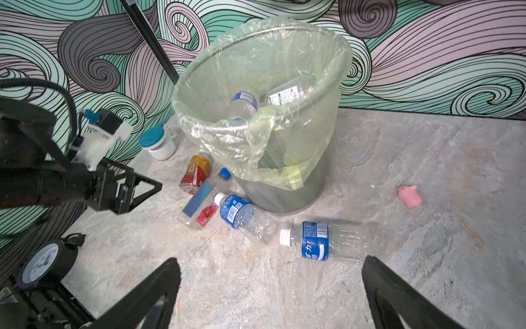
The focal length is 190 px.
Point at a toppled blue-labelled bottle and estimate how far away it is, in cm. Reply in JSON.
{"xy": [242, 215], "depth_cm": 38.7}
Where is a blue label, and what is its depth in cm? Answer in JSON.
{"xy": [315, 239], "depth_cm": 32.8}
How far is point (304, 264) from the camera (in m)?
0.364
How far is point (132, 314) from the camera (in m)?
0.064
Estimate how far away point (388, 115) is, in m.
0.533
